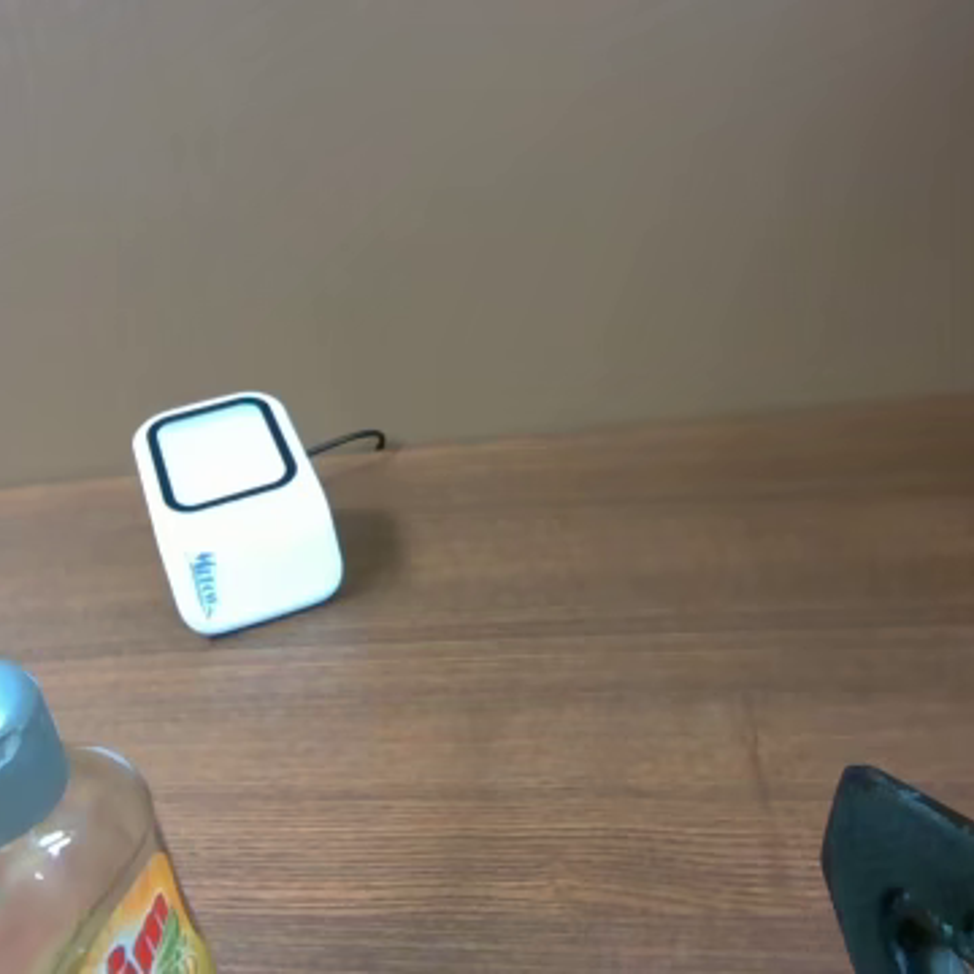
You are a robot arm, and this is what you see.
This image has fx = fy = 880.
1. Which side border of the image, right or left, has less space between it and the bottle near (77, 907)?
left
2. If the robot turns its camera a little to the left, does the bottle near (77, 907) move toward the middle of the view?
yes
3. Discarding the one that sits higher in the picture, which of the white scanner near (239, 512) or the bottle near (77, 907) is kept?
the bottle
